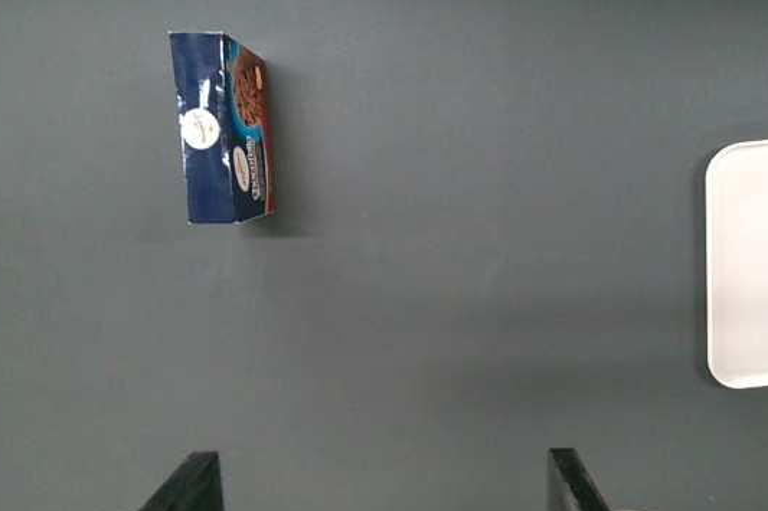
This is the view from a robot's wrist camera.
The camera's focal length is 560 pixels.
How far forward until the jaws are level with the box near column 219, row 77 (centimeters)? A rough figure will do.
32 centimeters
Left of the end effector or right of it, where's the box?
left
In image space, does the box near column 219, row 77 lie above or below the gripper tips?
above
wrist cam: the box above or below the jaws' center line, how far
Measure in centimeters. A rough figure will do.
up 16 centimeters
